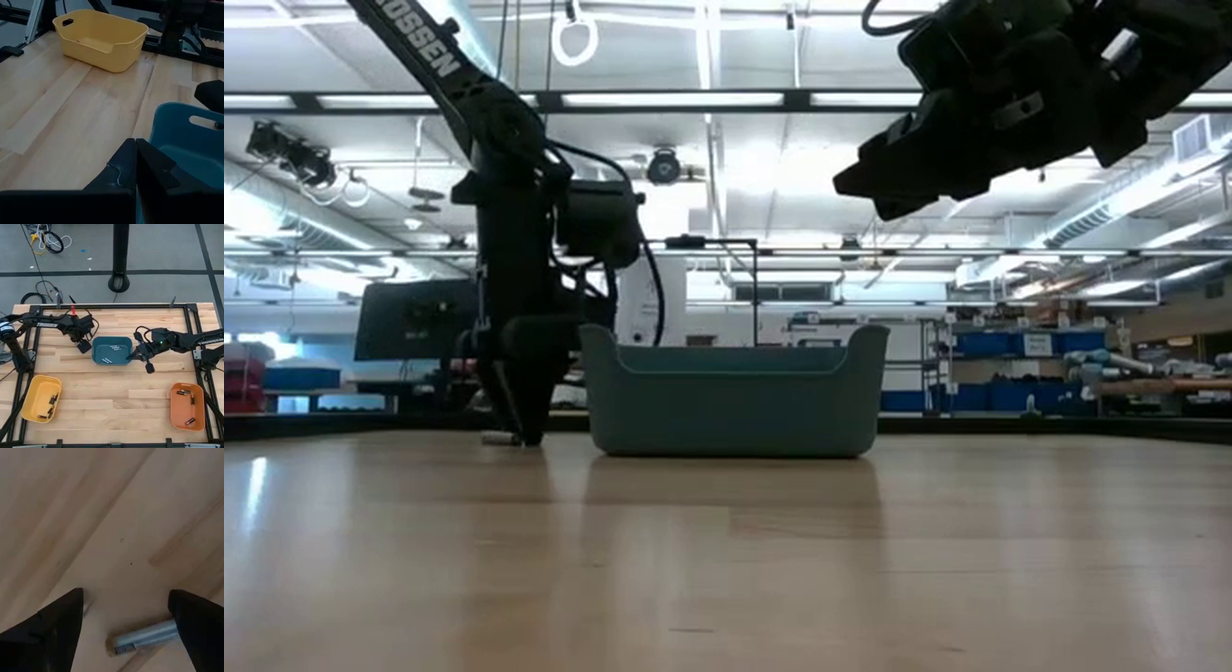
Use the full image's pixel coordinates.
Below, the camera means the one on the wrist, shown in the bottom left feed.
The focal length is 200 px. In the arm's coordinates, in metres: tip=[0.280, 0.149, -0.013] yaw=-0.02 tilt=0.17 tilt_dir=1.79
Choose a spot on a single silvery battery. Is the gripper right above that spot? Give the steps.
Single silvery battery: pixel (144, 637)
Where the gripper would land: (126, 597)
Offset right in the picture ≈ 0.008 m
Offset up in the picture ≈ -0.017 m
Picture right, in the arm's axes = (cos(yaw), sin(yaw)) = (cos(-0.02), sin(-0.02)) = (1.000, -0.020)
Picture up, in the arm's axes = (-sin(yaw), cos(yaw)) = (0.020, 1.000)
Move = offset right × picture right + offset up × picture up = 0.008 × (1.000, -0.020) + (-0.017) × (0.020, 1.000) = (0.008, -0.017) m
Goal = tip + move = (0.280, 0.149) + (0.008, -0.017) = (0.288, 0.132) m
Distance to move = √(0.008² + (-0.017)²) = 0.019 m
Lined up (within 0.02 m)? 0.019 < 0.02, so yes
